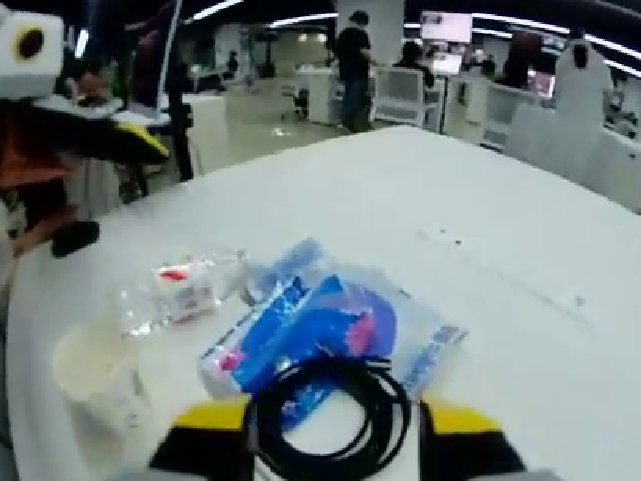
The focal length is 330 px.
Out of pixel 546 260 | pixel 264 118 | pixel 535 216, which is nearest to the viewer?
pixel 546 260

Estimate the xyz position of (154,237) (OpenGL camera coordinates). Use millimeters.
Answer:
(-261, 8, -471)

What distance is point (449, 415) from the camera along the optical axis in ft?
0.291

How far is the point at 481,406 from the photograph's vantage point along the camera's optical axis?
0.229 meters

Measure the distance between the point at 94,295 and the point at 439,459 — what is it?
43.3 cm

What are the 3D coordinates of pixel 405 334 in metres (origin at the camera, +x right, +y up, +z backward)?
(0.079, -0.088, -0.292)

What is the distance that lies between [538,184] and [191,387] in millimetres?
824

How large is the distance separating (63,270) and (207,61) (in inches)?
237.56

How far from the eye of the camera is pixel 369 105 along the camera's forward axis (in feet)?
11.088

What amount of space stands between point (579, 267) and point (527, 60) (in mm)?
2926

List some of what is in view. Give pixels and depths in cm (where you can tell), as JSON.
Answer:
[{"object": "black cable coil", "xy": [328, 423]}, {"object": "clear plastic bottle", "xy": [182, 292]}, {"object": "small white paper cup", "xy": [97, 370], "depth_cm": 17.0}, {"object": "blue printed plastic packet", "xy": [320, 323], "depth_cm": 28.0}, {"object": "white table", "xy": [602, 332], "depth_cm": 27.7}]

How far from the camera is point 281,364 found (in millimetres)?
245

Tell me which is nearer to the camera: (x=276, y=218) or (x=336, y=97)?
(x=276, y=218)

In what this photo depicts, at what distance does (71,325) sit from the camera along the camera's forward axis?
0.999 ft

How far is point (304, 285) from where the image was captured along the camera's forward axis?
1.046 ft

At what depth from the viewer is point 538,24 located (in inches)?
142.45

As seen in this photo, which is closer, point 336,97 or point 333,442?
point 333,442

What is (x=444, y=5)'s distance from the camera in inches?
176.11
